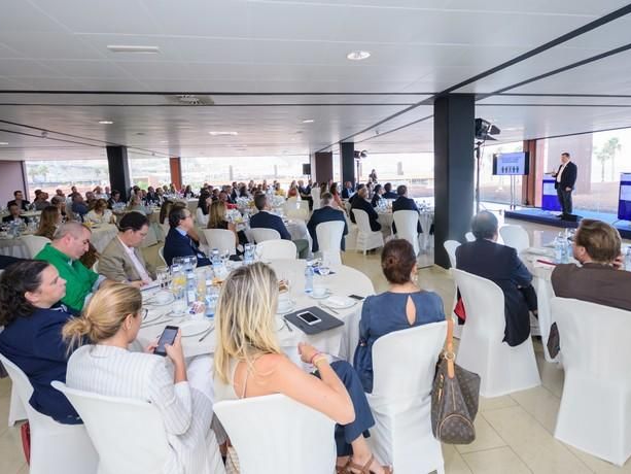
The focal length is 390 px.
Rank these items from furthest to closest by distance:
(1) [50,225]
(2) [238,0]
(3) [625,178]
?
1. (3) [625,178]
2. (1) [50,225]
3. (2) [238,0]

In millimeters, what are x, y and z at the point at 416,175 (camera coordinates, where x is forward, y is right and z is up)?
(28121, 7280, 4436)

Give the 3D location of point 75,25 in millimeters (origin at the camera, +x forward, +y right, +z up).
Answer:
(2829, -1789, 1577)

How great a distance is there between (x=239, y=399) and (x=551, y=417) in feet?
7.42

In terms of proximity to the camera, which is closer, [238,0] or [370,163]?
[238,0]

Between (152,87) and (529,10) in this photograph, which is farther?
(152,87)

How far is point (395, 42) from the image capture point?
3510 mm

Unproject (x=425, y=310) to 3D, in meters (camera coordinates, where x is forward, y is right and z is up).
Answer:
(1.88, 0.53, -0.36)

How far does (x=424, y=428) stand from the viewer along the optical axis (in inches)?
75.0

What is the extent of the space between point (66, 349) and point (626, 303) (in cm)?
281

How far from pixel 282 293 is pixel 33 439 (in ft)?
4.84

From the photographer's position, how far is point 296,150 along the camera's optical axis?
18.1 m

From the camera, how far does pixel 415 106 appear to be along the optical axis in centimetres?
713

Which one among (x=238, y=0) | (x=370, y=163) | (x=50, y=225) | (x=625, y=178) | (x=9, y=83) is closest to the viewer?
(x=238, y=0)

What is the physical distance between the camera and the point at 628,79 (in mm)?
5530

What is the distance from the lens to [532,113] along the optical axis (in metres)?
8.65

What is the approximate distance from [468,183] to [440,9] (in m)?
3.63

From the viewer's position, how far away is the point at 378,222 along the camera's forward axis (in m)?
7.65

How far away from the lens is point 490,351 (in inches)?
108

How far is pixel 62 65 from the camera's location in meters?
3.76

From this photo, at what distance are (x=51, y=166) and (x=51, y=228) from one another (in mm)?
20337

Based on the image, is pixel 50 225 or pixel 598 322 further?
pixel 50 225

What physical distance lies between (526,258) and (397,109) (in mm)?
4774
